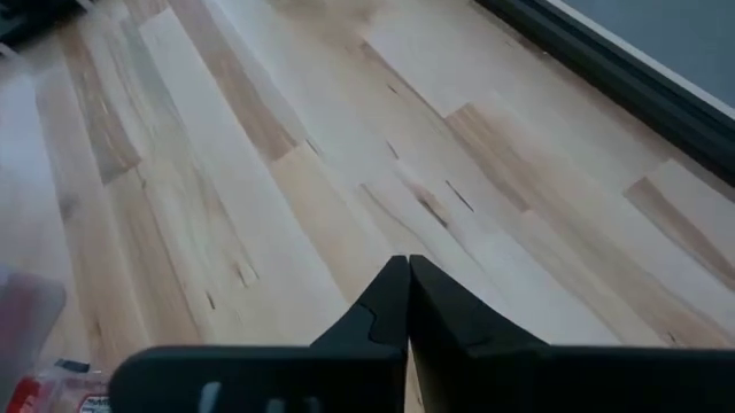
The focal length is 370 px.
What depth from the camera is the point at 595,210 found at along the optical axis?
9.02 inches

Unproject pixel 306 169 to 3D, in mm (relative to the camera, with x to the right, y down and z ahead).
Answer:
(-51, -30, 285)

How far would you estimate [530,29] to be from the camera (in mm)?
289

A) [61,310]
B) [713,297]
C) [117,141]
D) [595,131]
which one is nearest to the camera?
[713,297]

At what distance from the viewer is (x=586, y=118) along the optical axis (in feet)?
0.838

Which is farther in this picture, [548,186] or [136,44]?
[136,44]

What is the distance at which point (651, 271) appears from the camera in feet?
0.687

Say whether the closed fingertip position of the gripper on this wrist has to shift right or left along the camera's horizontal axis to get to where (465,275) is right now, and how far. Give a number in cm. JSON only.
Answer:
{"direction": "right", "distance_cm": 4.7}

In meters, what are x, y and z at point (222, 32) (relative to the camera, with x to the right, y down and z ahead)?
(-0.153, -0.179, 0.375)

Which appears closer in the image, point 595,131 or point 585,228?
point 585,228

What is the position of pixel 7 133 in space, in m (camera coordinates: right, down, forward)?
(-0.375, -0.077, 0.380)

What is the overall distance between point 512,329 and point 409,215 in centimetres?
19.0

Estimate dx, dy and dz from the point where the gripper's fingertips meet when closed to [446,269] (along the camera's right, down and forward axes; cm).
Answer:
(3.5, 1.9, 12.4)

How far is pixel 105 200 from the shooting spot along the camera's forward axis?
314 millimetres

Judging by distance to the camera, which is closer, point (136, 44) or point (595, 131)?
point (595, 131)

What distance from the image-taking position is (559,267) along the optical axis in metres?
0.220

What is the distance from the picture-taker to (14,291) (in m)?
0.266

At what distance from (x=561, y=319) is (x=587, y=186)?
87 mm

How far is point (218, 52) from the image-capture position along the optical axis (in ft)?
1.193

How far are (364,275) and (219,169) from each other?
6.05 inches

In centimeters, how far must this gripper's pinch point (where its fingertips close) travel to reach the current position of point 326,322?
14.1

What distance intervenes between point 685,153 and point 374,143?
20.1cm

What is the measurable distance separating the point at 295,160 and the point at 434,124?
0.360ft

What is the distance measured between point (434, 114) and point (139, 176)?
25.4 centimetres

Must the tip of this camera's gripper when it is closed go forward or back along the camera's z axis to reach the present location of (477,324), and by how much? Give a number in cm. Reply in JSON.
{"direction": "back", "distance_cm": 4.4}

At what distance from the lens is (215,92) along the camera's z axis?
342 millimetres

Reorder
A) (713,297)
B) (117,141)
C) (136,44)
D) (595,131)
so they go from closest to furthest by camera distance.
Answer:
(713,297)
(595,131)
(117,141)
(136,44)
